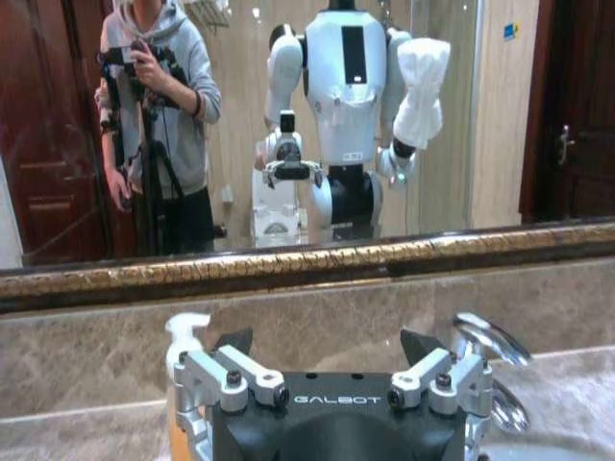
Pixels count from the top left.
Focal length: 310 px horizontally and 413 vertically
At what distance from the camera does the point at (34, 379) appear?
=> 0.459m.
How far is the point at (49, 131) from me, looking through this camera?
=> Maybe 1.519m.
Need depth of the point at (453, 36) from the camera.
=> It's roughly 2.201m from the lens.
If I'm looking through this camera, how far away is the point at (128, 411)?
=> Its depth is about 0.467m.
